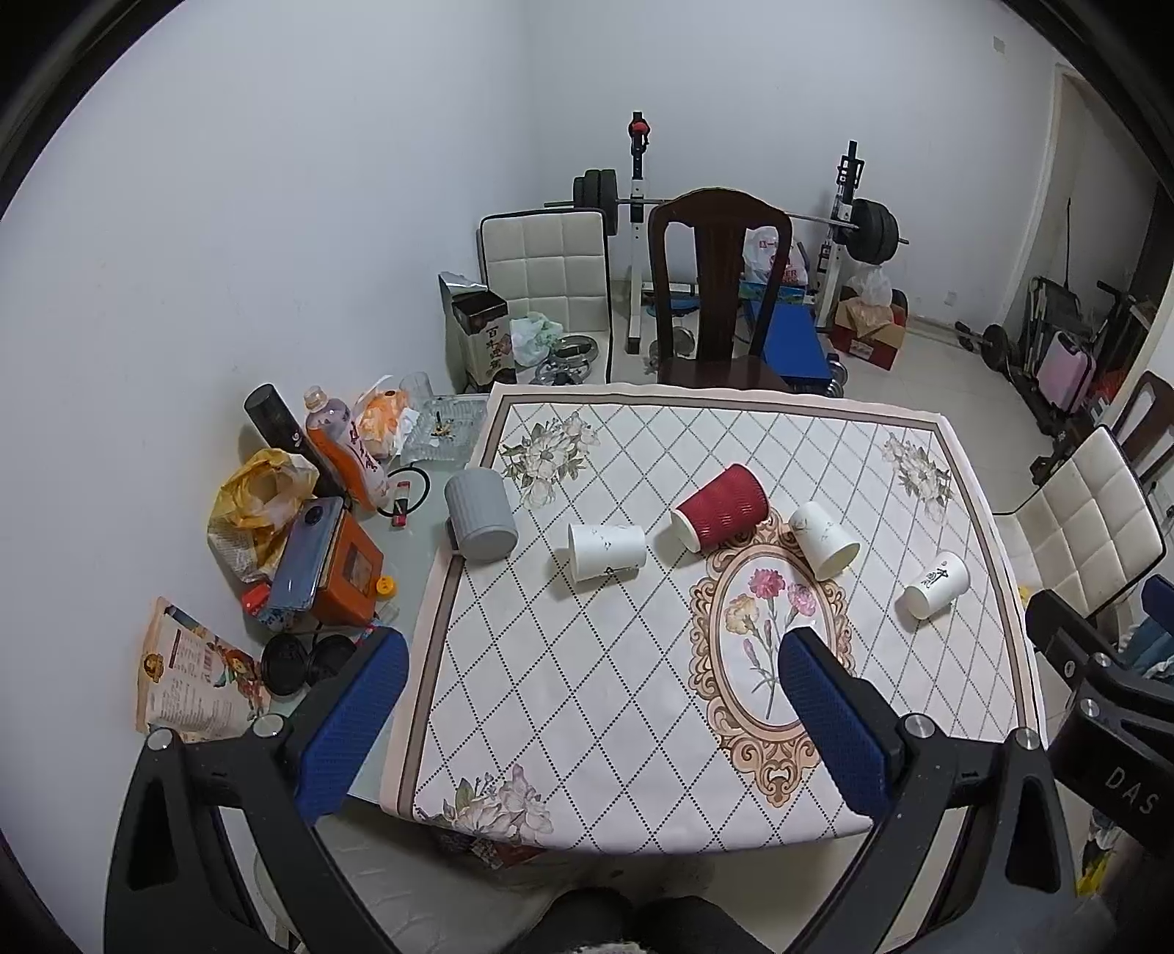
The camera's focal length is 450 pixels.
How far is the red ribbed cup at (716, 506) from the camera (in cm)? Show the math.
Actual size ≈ 7.4 cm
Opposite edges: (702, 487), (737, 534)
Apparent size = √((737 - 702)² + (534 - 487)²) = 59 px
Distance from the camera = focal length · actual size / apparent size = 450 · 7.4 / 59 = 56.4 cm
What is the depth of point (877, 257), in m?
1.557
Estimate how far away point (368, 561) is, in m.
0.560
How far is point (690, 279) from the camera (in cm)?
230.0
